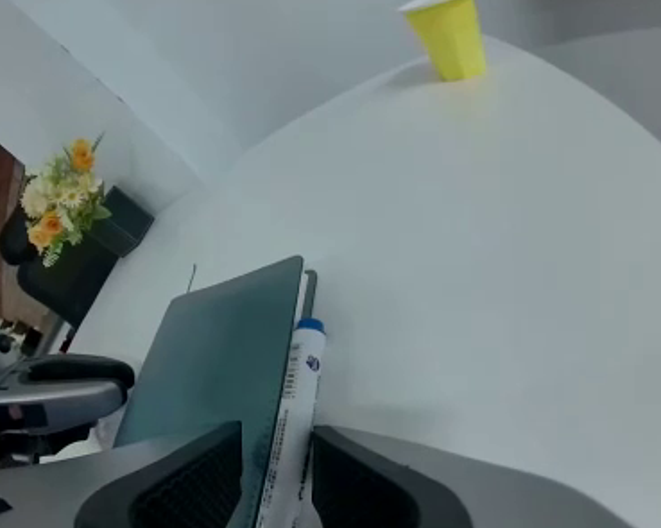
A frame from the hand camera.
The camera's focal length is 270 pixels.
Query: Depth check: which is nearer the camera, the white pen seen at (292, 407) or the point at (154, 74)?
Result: The white pen seen at (292, 407)
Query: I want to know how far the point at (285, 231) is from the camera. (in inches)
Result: About 8.5 in
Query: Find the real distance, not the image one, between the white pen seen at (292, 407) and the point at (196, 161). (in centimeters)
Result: About 51.9 cm
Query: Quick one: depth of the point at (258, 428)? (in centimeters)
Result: About 10.4 cm
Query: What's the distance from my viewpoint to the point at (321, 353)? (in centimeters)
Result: About 12.7 cm
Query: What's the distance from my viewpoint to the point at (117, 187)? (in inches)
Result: About 18.4 in
